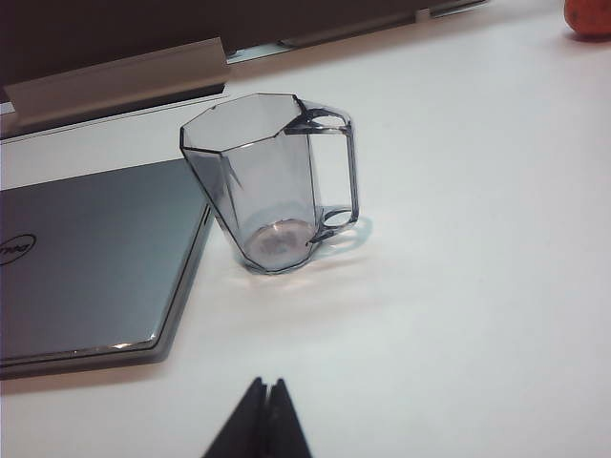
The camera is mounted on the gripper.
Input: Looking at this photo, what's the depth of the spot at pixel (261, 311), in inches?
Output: About 11.0 in from the camera.
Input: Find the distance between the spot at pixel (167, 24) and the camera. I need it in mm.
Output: Estimated at 690 mm.
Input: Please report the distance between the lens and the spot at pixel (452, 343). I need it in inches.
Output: 9.1 in.
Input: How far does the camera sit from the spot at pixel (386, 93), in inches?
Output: 20.1 in, roughly.
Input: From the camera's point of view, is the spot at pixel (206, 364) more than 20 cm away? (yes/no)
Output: Yes.
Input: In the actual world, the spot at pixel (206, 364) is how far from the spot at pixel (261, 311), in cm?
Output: Estimated: 4.6 cm.
